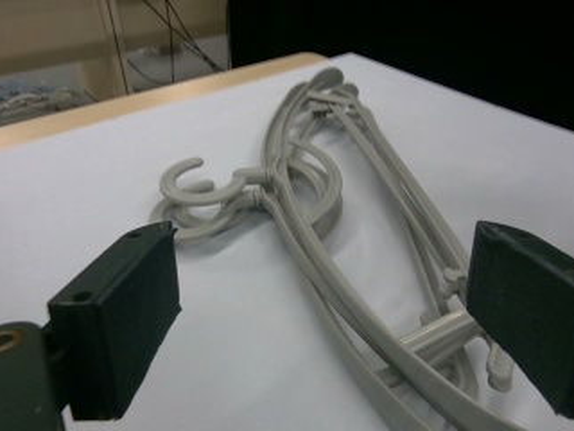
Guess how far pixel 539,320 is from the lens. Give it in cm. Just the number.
7.7
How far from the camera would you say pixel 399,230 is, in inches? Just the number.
12.3
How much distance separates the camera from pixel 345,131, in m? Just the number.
0.435
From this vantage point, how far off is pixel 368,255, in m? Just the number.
0.287
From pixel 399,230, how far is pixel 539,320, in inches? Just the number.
9.4
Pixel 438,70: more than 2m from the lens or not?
nope
